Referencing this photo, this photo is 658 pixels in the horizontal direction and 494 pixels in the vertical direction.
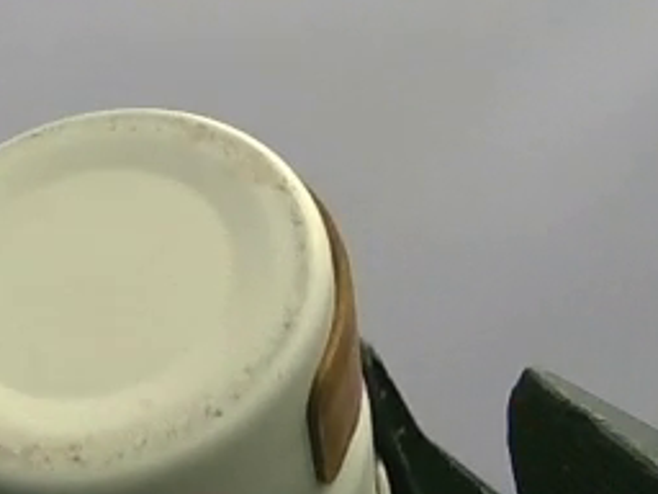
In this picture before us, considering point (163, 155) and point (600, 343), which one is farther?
point (600, 343)

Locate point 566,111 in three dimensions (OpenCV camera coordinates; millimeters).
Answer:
(146, -83, 648)

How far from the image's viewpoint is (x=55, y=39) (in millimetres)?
588

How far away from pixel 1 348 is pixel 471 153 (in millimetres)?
531

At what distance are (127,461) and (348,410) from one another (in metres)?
0.04

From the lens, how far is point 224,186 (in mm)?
138

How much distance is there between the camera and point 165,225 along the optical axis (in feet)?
0.45

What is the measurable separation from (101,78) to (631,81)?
0.33m

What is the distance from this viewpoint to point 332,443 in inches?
5.34

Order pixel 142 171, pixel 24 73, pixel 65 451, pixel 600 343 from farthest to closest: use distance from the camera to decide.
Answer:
pixel 600 343
pixel 24 73
pixel 142 171
pixel 65 451

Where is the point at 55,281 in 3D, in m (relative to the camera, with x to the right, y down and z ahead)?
(-0.037, 0.005, 0.132)

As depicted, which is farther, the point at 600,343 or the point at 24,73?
the point at 600,343

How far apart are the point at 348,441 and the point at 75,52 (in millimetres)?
494

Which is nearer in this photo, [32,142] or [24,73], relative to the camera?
[32,142]

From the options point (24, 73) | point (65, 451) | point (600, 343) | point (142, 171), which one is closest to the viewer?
point (65, 451)

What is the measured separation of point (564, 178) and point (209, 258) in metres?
0.54

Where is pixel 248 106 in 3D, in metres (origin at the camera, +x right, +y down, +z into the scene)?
(-0.050, -0.084, 0.611)

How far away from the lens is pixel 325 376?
0.13 meters

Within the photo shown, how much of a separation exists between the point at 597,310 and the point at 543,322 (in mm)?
36

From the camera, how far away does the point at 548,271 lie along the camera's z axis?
647 millimetres

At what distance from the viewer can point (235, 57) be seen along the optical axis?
1.996 feet

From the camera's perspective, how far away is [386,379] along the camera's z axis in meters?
0.20

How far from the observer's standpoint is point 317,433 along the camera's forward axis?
0.425 feet
